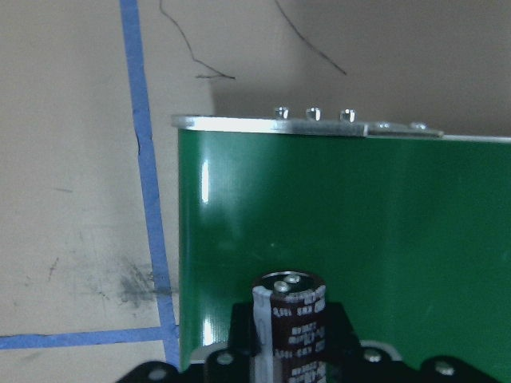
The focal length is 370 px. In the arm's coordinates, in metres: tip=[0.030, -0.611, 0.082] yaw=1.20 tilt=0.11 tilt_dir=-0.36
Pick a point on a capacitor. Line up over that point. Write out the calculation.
Capacitor: pixel (290, 319)
Spot straight below the gripper: (286, 325)
Gap right in the image ≈ 0.001 m
Gap up in the image ≈ 0.015 m
Image right, in the arm's axes = (cos(yaw), sin(yaw)) = (cos(1.20), sin(1.20)) = (0.362, 0.932)
Image up, in the arm's axes = (-sin(yaw), cos(yaw)) = (-0.932, 0.362)
Move = gap right * image right + gap up * image up = 0.001 * (0.362, 0.932) + 0.015 * (-0.932, 0.362) = (-0.014, 0.006) m
Goal = tip + move = (0.030, -0.611) + (-0.014, 0.006) = (0.016, -0.605) m
Length of the move = sqrt((-0.014)^2 + 0.006^2) = 0.015 m
Lined up to begin with (within 0.02 m)? 0.015 < 0.02, so yes
